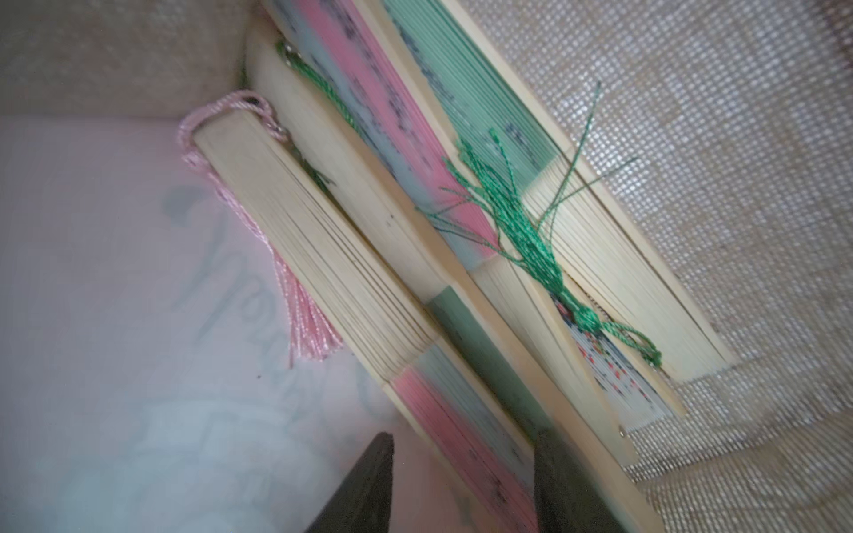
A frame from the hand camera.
Q1. Please say if the pink tassel at pixel (306, 348) is on the left or right of the tool.
A1. Left.

Q2. How far away from the viewer does the pink tassel at pixel (306, 348) sit?
A2. Approx. 136 mm.

